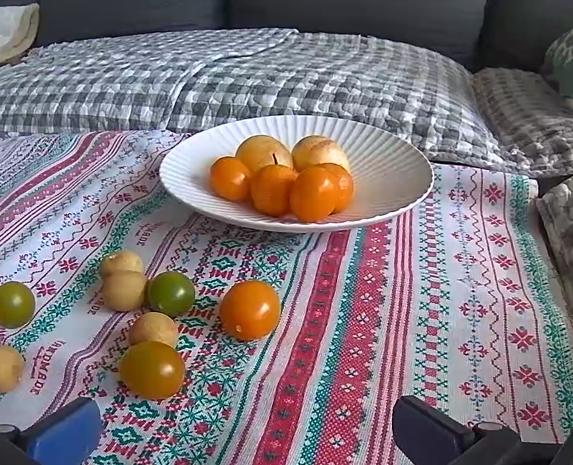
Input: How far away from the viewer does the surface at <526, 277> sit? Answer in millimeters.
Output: ~288 millimetres.
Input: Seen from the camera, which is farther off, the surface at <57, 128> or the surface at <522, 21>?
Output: The surface at <522, 21>.
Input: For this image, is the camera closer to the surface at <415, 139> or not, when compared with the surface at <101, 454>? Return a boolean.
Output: False
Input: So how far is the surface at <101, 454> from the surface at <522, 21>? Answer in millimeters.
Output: ~941 millimetres.
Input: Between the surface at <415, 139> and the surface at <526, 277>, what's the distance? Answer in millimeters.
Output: ~180 millimetres.
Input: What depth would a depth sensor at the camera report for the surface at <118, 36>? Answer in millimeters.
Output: ~989 millimetres.
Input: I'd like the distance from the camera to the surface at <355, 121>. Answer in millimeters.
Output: ~445 millimetres.
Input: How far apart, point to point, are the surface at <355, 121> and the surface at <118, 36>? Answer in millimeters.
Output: ~812 millimetres.
